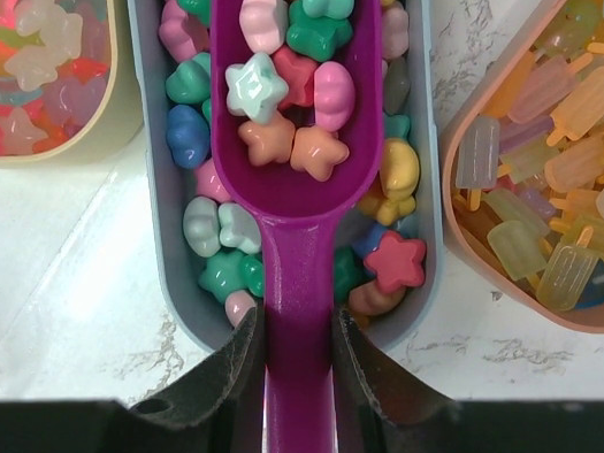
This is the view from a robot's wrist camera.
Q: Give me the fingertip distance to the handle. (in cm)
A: My estimate: 2.7 centimetres.
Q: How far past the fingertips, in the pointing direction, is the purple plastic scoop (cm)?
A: Around 1.9 centimetres forward.
